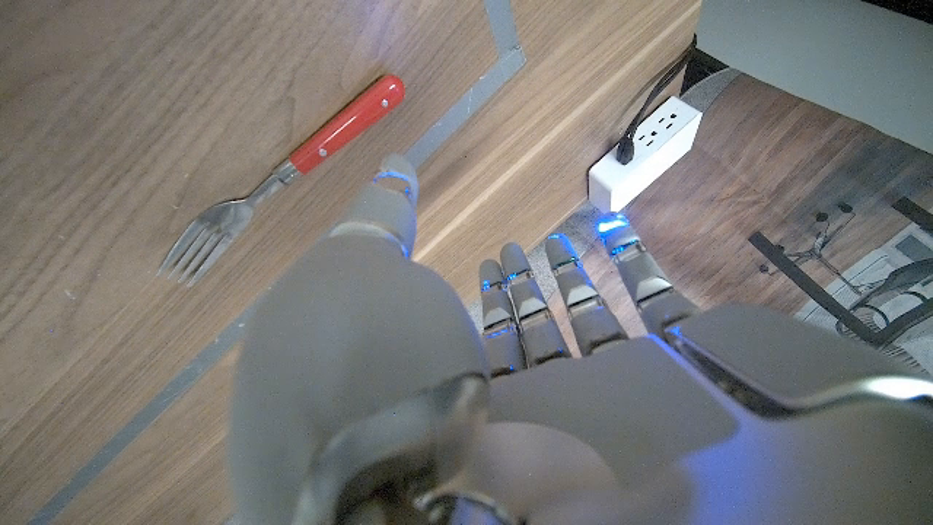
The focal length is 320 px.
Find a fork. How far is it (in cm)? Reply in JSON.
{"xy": [212, 232], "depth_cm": 22.0}
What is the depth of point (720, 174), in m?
0.488
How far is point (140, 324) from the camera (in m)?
0.237
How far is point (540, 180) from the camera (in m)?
0.390
